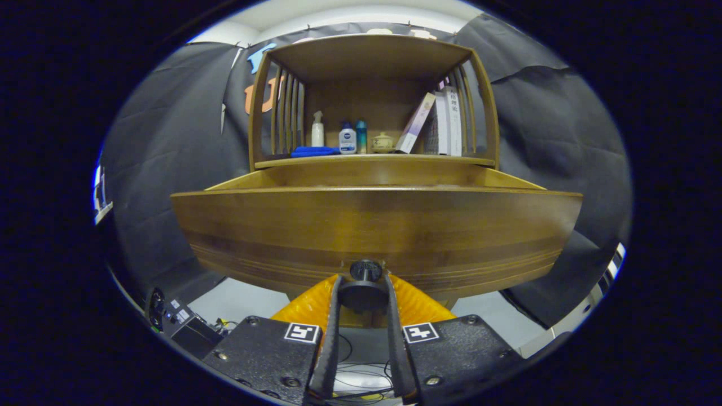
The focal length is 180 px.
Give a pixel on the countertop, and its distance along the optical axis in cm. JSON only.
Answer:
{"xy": [375, 162], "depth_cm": 34.2}

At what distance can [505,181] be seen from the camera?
257mm

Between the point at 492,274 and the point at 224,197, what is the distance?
0.920 feet

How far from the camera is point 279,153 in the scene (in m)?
0.465

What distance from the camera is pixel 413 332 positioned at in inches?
2.37

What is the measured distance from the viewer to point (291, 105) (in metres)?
0.471

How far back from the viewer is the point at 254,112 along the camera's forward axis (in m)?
0.293

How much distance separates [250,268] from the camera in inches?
5.97

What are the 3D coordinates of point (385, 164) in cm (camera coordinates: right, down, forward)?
(3.7, -10.1, 34.2)

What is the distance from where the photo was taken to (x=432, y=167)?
34.0cm

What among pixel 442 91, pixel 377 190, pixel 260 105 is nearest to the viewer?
pixel 377 190

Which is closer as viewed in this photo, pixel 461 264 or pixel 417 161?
pixel 461 264

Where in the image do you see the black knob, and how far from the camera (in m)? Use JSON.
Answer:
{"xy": [366, 272], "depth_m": 0.127}

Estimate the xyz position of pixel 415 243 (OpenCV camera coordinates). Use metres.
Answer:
(0.038, 0.029, 0.139)

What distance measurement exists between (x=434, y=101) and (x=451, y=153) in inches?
7.76

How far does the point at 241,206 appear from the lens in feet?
0.424

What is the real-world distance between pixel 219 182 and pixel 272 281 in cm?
116.2

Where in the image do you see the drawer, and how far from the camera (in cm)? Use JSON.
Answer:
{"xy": [377, 231], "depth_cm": 13.5}

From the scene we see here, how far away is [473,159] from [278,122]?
0.531 meters

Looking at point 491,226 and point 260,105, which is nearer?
point 491,226
